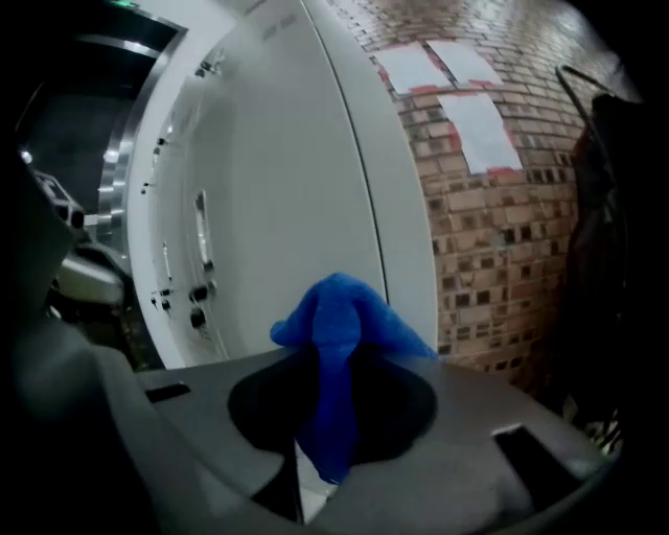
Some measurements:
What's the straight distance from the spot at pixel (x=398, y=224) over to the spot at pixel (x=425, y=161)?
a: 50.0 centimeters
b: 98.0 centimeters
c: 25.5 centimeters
a
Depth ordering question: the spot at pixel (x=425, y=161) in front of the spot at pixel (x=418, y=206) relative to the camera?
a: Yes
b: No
b
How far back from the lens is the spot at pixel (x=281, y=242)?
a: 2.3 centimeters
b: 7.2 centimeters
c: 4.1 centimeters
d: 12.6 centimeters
d
